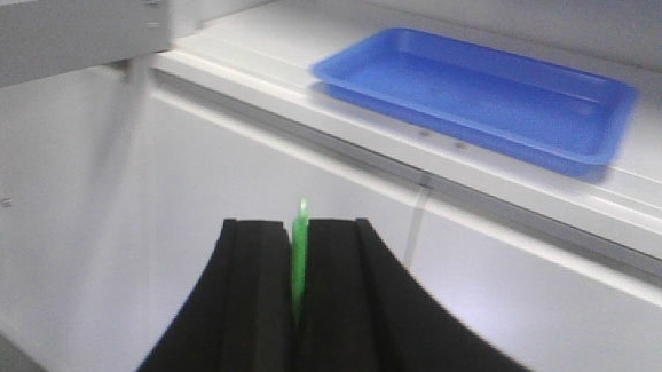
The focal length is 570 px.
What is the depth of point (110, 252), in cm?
100.9
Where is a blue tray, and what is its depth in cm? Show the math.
Location: (553, 117)
Endpoints: (340, 52), (621, 136)
Apparent span = √((621 − 340)² + (136 − 52)²) = 293 px
Real span ≈ 32.5 cm
Distance from the camera = focal length × real span ÷ apparent span = 570 × 32.5 ÷ 293 = 63.2 cm
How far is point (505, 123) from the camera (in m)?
0.642
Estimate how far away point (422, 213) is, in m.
0.601
